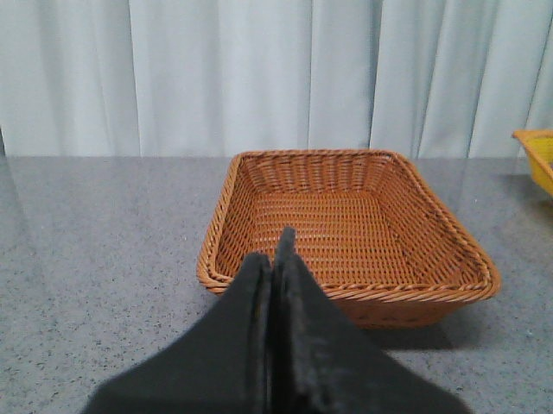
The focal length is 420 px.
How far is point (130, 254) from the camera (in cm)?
48.3
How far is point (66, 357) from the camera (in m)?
0.341
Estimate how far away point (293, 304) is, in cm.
8.2
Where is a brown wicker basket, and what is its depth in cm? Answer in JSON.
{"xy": [346, 228], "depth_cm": 51.2}
